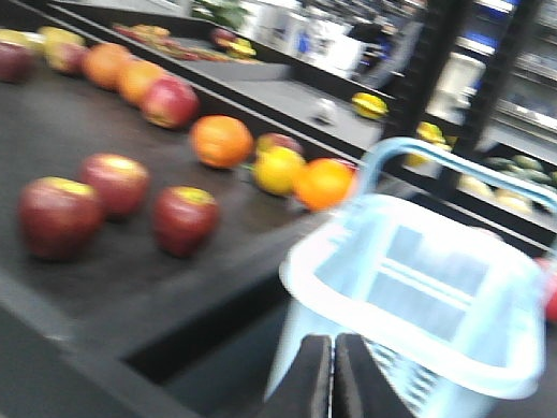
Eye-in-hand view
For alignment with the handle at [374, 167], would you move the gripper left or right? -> right
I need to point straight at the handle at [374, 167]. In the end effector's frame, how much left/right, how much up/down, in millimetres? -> right: 43 mm, then down: 45 mm
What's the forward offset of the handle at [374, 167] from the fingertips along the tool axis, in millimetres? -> 395 mm
